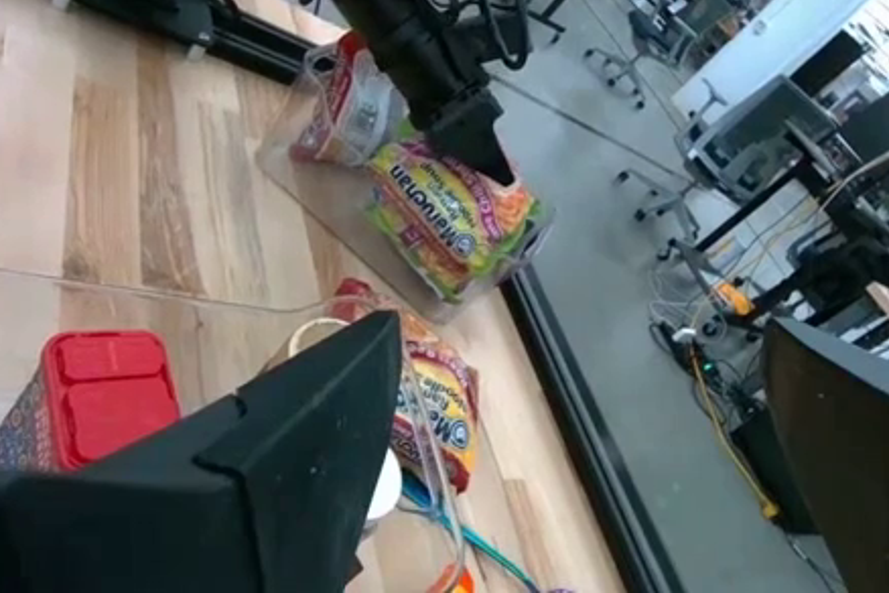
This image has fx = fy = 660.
Question: wrist cam: the red box at <98, 401> above or below the jaws' center line, how far
Answer: Around 104 millimetres down, I think.

Question: How much left-right adjustment before the fingers are lined up with the red box at <98, 401>?
Answer: Looks like 186 millimetres to the left.

Question: If we only count the gripper's forward direction, how far is the red box at <98, 401> from the fingertips?
Answer: 131 millimetres ahead.

